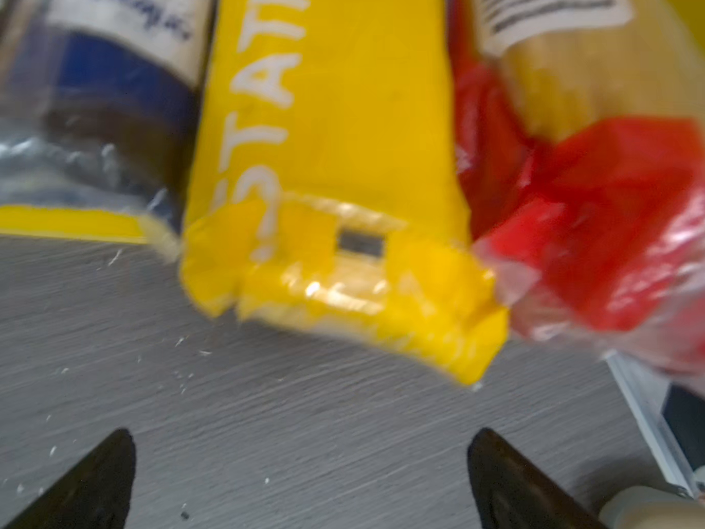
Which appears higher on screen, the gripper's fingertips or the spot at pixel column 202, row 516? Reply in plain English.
In the picture, the gripper's fingertips appear higher than the spot at pixel column 202, row 516.
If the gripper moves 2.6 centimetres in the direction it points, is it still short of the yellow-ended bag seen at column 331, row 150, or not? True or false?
False
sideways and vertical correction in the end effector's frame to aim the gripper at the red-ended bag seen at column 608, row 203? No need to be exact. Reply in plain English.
In the gripper's frame, pointing the fingers straight at the red-ended bag seen at column 608, row 203 calls for a shift of 7 centimetres right and 6 centimetres up.
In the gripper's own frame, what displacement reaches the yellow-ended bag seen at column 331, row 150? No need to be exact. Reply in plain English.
In gripper coordinates, the offset from the fingertips to the yellow-ended bag seen at column 331, row 150 is 1 centimetre right, 7 centimetres up and 1 centimetre forward.
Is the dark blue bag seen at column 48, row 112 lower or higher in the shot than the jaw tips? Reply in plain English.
In the shot, the dark blue bag seen at column 48, row 112 appears higher than the jaw tips.
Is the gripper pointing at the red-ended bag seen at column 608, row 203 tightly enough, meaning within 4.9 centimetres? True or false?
False
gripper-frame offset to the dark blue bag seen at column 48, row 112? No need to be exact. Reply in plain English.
It's 6 centimetres left, 8 centimetres up and 2 centimetres forward.
